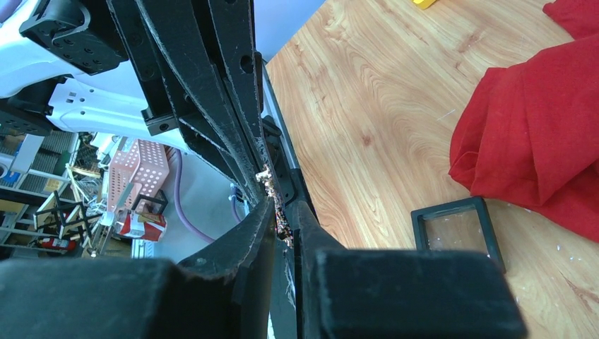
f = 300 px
Next, the distance between point (x=440, y=219) and point (x=350, y=174). (in cm) -> 13.6 cm
So how far is point (x=530, y=35) from point (x=246, y=70) in cm? -> 33.1 cm
Quick one: depth of point (x=176, y=156) in cm? -> 83.6 cm
